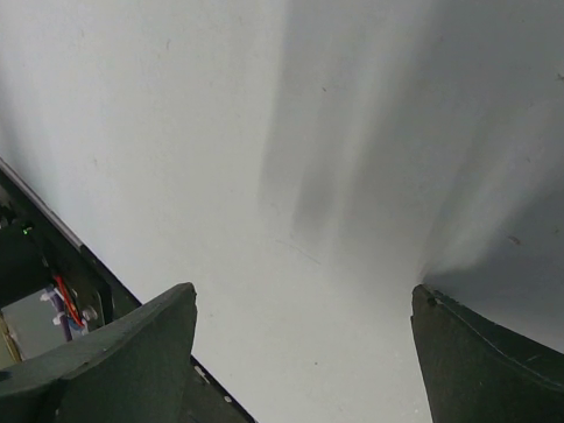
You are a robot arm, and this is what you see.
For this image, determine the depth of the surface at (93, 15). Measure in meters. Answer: approximately 0.226 meters
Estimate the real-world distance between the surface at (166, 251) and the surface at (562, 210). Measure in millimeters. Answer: approximately 211 millimeters
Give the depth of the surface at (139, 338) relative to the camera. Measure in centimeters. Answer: approximately 10.0 centimeters
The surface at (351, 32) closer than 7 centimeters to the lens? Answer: no
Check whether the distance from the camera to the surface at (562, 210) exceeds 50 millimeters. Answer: yes
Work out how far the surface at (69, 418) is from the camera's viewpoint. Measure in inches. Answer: approximately 2.8 inches
